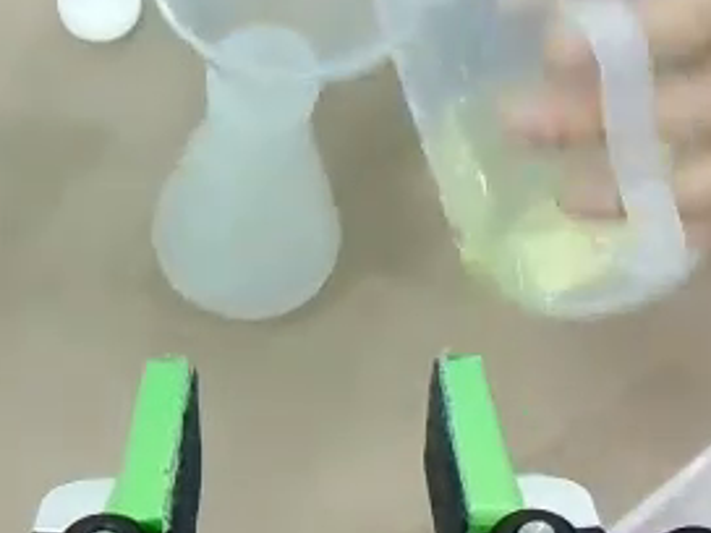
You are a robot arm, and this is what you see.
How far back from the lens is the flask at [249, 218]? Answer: Estimated at 43.9 centimeters.
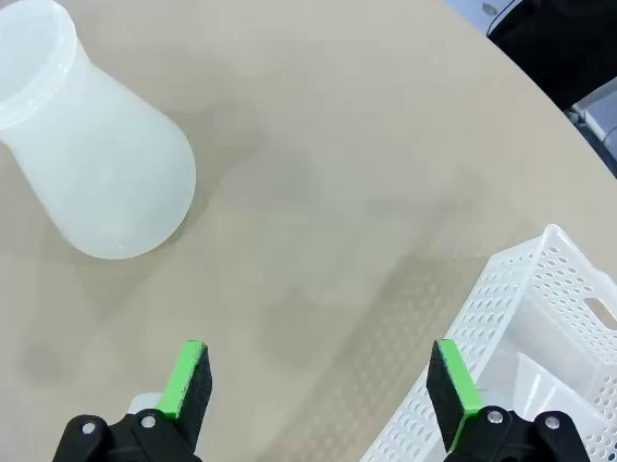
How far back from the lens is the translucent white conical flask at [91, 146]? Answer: Estimated at 13.8 centimeters.
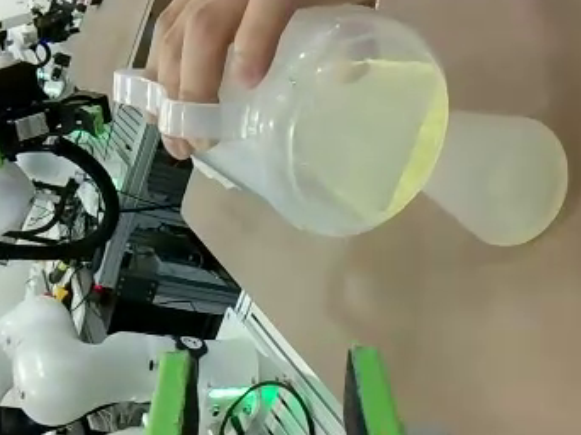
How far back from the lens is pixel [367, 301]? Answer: Estimated at 60.5 centimeters.
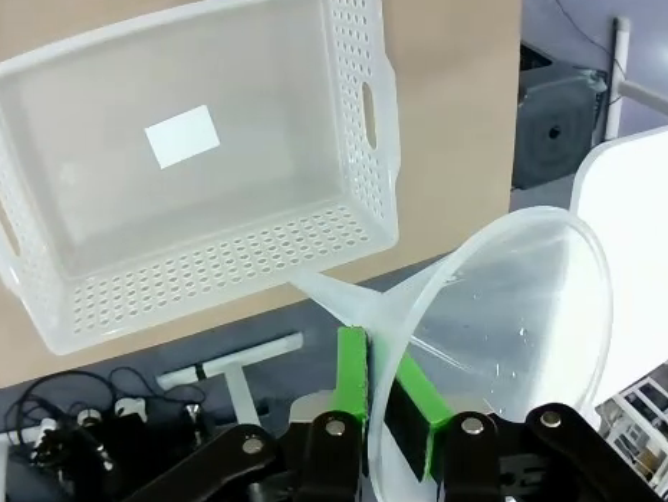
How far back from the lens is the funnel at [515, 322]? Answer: Estimated at 18.8 centimeters.
